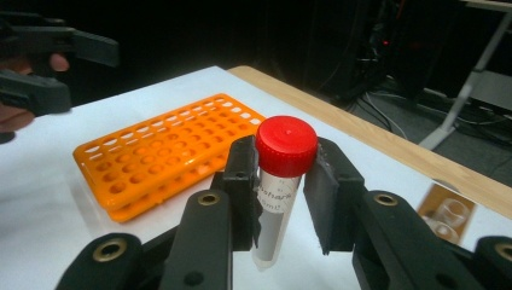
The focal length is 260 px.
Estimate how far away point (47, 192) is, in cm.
33.7
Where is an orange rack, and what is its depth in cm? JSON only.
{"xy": [141, 163], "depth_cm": 31.4}
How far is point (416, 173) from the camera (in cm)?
38.0
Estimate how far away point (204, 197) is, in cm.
6.9
